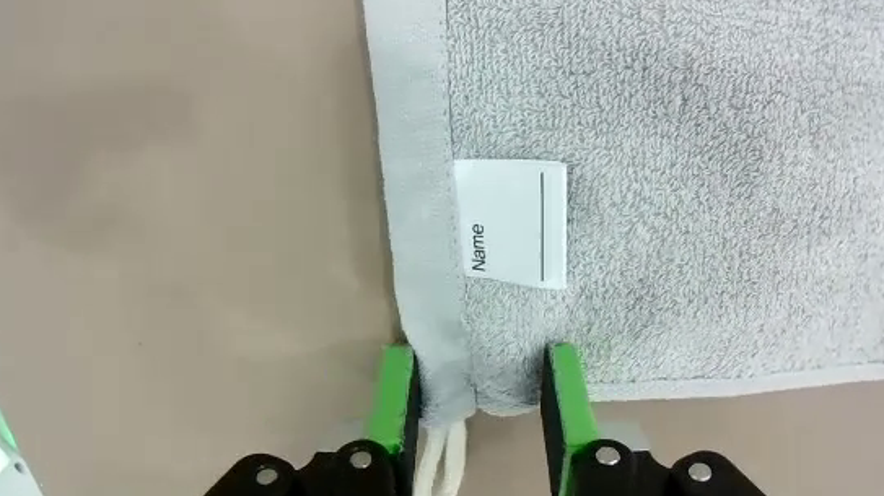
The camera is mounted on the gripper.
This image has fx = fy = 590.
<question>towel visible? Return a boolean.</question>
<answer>True</answer>
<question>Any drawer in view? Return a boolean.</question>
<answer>False</answer>
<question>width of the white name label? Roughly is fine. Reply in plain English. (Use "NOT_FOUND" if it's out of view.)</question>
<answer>My estimate is 1 inch.</answer>
